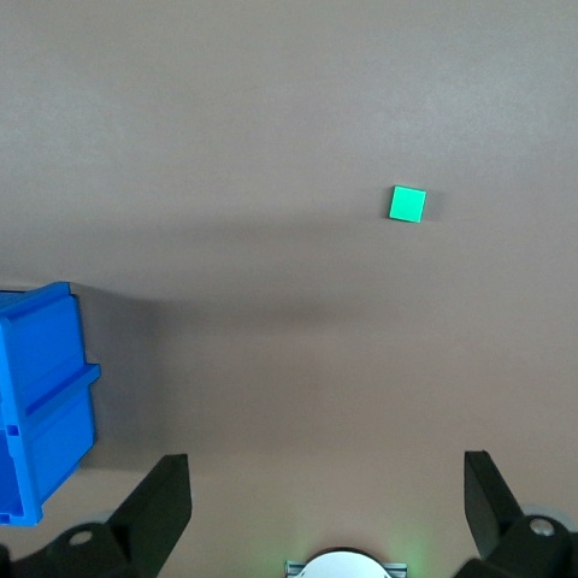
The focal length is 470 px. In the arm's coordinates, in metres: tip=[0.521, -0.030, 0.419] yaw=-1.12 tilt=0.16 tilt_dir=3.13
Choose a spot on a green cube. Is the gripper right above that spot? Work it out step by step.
Green cube: at (407, 205)
Going straight down, the gripper lands at: (370, 251)
Offset right in the picture ≈ 0.044 m
Offset up in the picture ≈ 0.058 m
Picture right, in the arm's axes = (cos(yaw), sin(yaw)) = (cos(-1.12), sin(-1.12)) = (0.436, -0.900)
Picture up, in the arm's axes = (-sin(yaw), cos(yaw)) = (0.900, 0.436)
Move = offset right × picture right + offset up × picture up = 0.044 × (0.436, -0.900) + 0.058 × (0.900, 0.436) = (0.071, -0.014) m
Target = tip + move = (0.521, -0.030) + (0.071, -0.014) = (0.592, -0.044) m
Length of the move = √(0.071² + (-0.014)²) = 0.072 m
Lined up (within 0.02 m)? 0.072 ≥ 0.02, so no
